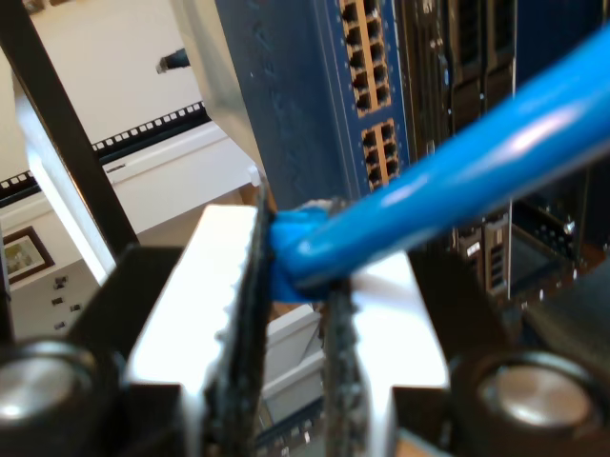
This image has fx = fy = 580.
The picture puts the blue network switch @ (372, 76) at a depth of 37.8 centimeters.
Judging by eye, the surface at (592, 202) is 55.2 centimeters from the camera.
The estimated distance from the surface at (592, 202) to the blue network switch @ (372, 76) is 29.4 centimeters.
